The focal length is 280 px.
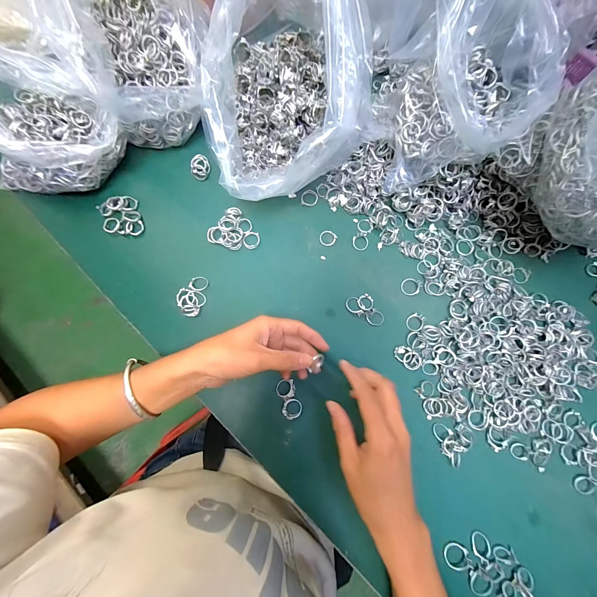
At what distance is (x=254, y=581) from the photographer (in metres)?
0.189

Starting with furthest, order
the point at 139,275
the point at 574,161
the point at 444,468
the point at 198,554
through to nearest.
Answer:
the point at 139,275
the point at 444,468
the point at 574,161
the point at 198,554

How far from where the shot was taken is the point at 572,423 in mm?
335

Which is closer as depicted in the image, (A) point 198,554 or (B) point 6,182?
(A) point 198,554

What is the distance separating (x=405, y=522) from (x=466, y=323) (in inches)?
9.06

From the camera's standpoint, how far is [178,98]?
0.358 metres

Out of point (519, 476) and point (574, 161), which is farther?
point (519, 476)

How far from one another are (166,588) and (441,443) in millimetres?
285

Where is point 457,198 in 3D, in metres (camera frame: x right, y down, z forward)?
(0.208, -0.130, 0.370)

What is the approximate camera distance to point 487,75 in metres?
0.309

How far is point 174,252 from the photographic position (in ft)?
1.184

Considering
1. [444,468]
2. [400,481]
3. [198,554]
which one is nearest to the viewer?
[198,554]

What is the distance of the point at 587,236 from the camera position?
0.899 feet

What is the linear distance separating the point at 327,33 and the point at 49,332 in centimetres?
133.2

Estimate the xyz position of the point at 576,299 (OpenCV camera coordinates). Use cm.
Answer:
(36.4, 0.1, 37.1)

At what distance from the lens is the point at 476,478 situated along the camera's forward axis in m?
0.317

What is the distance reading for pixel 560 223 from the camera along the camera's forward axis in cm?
28.9

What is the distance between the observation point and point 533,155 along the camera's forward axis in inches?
11.63

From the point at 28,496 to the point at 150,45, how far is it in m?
0.465

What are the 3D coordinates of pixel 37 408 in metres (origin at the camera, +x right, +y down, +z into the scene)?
(-0.239, 0.101, 0.259)

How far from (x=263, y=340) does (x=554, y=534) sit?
1.264ft

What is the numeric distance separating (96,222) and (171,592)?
381mm

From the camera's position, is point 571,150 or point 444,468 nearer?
point 571,150
